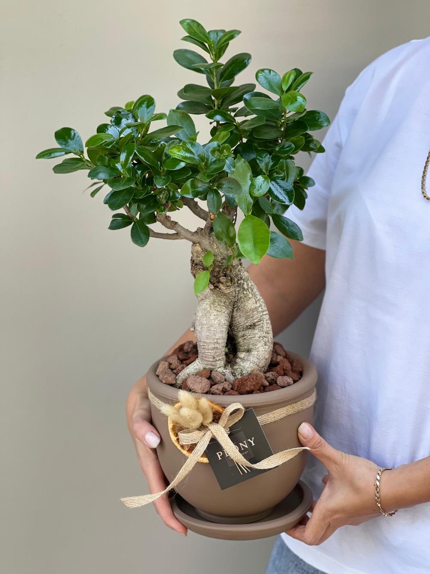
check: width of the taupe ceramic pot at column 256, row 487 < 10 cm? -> No.
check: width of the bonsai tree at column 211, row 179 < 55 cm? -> Yes.
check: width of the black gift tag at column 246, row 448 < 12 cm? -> Yes.
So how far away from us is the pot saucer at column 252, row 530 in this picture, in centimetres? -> The pot saucer at column 252, row 530 sits about 90.9 cm away.
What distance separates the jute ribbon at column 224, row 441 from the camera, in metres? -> I'd estimate 0.850 m.
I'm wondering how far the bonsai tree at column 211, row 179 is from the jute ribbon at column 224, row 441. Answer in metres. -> They're about 0.273 m apart.
